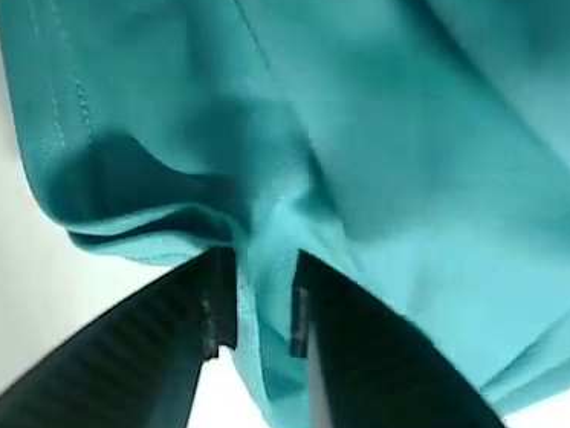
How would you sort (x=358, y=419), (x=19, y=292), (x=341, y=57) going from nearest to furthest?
(x=358, y=419) < (x=341, y=57) < (x=19, y=292)

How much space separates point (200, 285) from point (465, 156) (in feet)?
0.180

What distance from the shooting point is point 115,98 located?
0.134 m

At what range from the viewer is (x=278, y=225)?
0.140 metres

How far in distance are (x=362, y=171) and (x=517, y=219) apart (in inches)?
1.21

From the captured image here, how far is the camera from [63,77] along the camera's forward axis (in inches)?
5.27

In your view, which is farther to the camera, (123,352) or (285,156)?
(285,156)

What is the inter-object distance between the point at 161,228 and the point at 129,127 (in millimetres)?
22

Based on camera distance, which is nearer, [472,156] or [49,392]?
[49,392]

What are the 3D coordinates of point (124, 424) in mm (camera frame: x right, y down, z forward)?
(-20, 27, 89)

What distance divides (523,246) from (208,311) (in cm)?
6.3

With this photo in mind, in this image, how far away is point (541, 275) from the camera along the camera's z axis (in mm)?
141

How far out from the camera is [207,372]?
0.184 m

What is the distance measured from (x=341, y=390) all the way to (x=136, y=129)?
0.069m

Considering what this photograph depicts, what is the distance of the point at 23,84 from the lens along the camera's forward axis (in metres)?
0.135

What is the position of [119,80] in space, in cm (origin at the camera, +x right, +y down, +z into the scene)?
(-3.2, -2.6, 13.3)

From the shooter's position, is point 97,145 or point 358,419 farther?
point 97,145

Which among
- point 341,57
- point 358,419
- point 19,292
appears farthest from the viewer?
point 19,292

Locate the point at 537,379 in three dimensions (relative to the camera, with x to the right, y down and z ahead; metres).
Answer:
(0.059, 0.039, 0.167)

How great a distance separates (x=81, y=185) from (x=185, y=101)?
0.097 ft

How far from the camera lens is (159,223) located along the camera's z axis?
14.3 centimetres

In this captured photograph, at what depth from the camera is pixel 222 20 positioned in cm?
12.5

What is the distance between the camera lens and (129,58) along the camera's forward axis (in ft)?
0.429
